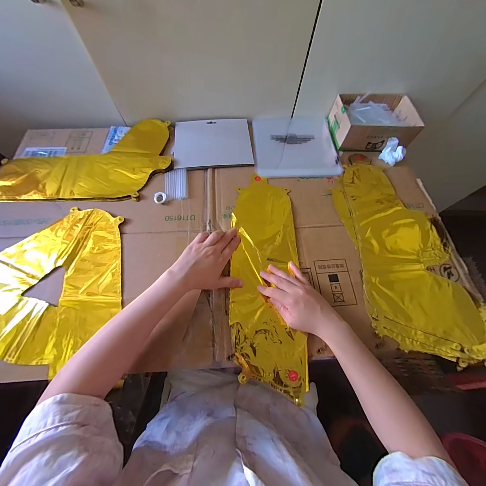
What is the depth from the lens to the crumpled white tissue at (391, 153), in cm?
51.6
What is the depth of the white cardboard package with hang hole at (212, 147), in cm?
53.8
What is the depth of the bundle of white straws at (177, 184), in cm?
48.0
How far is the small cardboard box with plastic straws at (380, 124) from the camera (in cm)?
53.9
